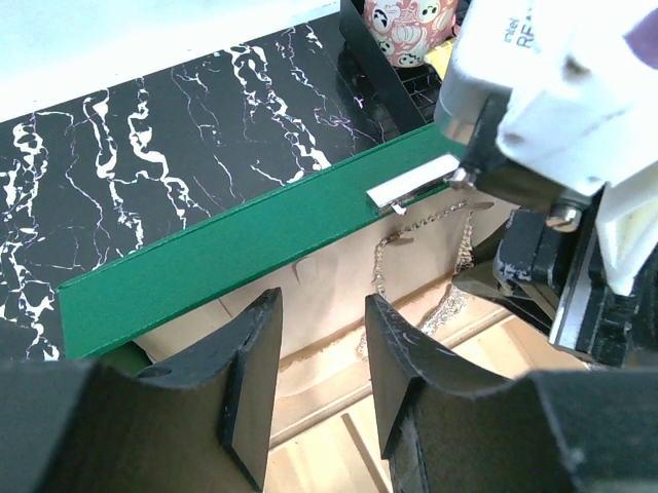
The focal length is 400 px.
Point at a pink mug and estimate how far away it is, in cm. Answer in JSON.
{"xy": [407, 28], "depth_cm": 36.5}
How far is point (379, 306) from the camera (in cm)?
12.2
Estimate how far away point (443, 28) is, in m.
0.38
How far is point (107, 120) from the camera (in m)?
0.41
